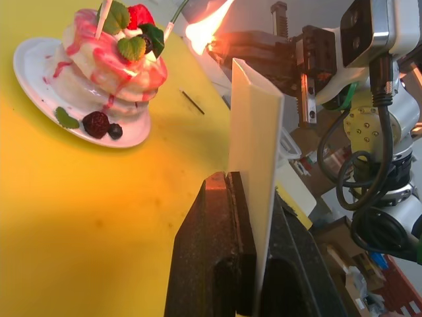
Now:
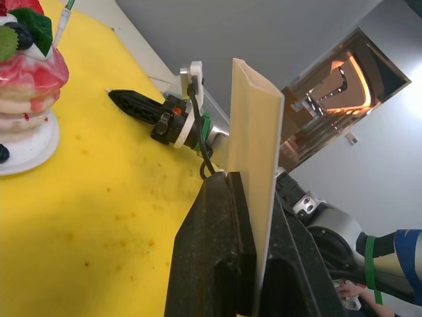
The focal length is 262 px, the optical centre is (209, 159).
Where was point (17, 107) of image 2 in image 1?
[134, 96]
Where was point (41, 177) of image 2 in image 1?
[138, 154]
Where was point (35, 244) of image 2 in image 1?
[137, 201]
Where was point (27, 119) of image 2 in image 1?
[136, 107]
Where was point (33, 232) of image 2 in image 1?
[136, 193]
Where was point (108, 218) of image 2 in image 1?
[184, 194]
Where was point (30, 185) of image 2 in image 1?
[131, 159]
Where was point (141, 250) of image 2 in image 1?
hidden
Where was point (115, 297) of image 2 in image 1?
hidden
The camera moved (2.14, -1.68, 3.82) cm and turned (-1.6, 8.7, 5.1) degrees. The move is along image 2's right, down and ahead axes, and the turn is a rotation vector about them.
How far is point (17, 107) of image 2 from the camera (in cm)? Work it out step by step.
Match in image 1: (134, 96)
Lens distortion: small
Without the rotation = (134, 96) rotated by (1.6, -8.7, -5.1) degrees = (82, 93)
Parallax in x = 82 - 17 = 65 px
Pixels from centre = 82 - 209 = -127 px
Depth = (focal length × move right - pixels from centre × move ahead) / parallax = (262 × 2.14 - (-127) × 3.82) / 65 = (560.68 - (-485.14)) / 65 = 1045.82 / 65 = 16.1 cm
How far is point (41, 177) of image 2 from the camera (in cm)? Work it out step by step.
Match in image 1: (138, 154)
Lens distortion: small
Without the rotation = (138, 154) rotated by (1.6, -8.7, -5.1) degrees = (93, 155)
Parallax in x = 93 - 41 = 52 px
Pixels from centre = 93 - 209 = -116 px
Depth = (focal length × move right - pixels from centre × move ahead) / parallax = (262 × 2.14 - (-116) × 3.82) / 52 = (560.68 - (-443.12)) / 52 = 1003.8 / 52 = 19.3 cm
